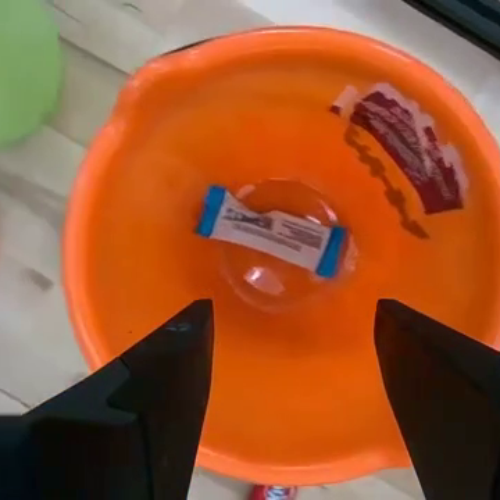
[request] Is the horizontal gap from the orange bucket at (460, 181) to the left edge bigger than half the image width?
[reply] yes
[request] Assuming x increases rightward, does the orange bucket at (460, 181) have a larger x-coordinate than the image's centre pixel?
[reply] yes
